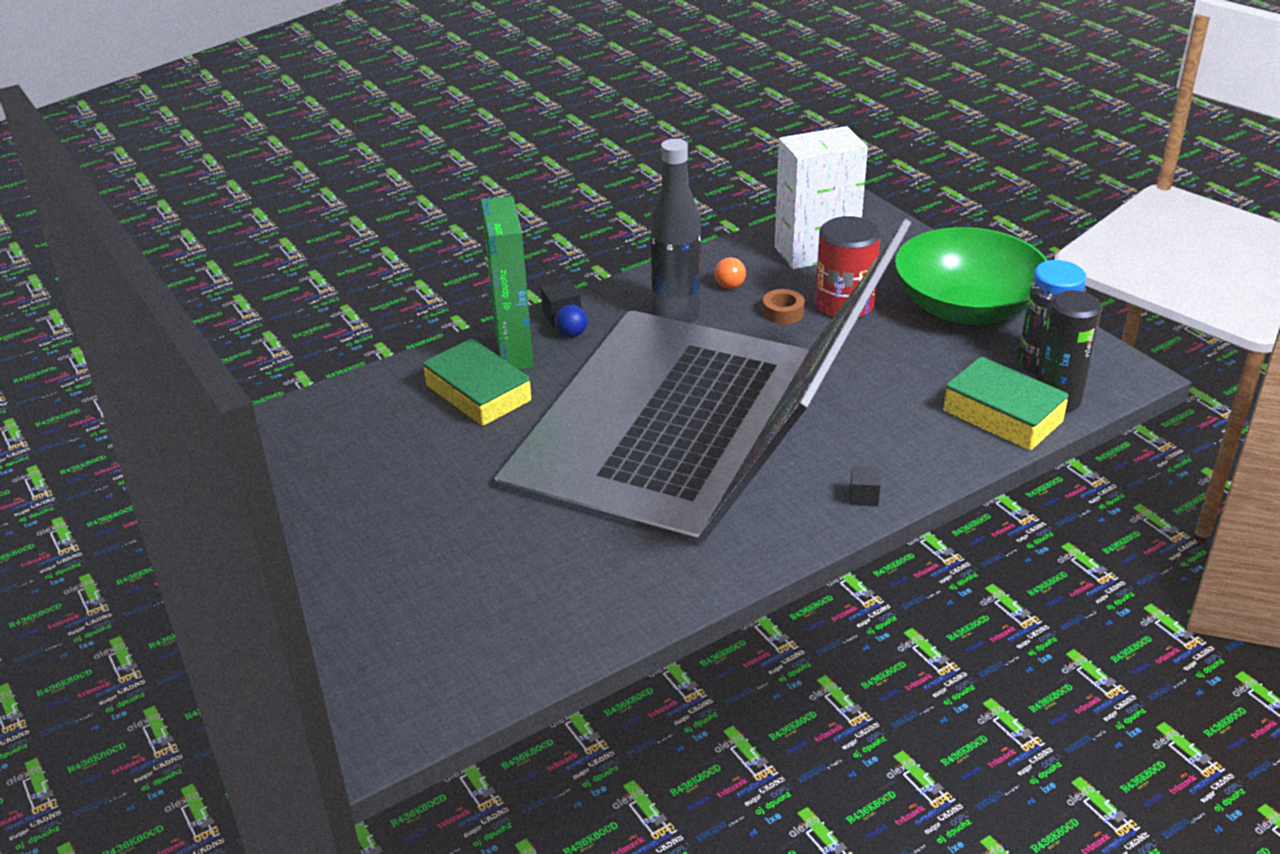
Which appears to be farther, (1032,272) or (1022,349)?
(1032,272)

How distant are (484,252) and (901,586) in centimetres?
153.1

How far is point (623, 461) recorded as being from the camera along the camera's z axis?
1.501 metres

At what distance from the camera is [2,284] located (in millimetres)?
3522

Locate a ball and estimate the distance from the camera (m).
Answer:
(571, 321), 1.686 m

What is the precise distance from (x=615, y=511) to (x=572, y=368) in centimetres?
27.9

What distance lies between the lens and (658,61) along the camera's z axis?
452.5 centimetres

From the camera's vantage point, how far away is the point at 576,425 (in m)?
1.553

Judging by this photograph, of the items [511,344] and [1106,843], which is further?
[1106,843]

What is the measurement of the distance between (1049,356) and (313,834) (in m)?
0.913

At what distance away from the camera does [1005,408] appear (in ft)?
4.975

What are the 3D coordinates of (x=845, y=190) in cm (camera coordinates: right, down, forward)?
(26.2, -30.2, 177.8)

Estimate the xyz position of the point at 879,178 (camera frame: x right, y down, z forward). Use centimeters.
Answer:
(66.4, -68.8, 385.7)

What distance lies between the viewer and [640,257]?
355.3 centimetres

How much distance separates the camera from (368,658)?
4.261ft

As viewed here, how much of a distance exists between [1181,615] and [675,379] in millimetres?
1360

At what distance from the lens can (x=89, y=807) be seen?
2.240 m

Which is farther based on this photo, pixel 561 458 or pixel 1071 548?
pixel 1071 548
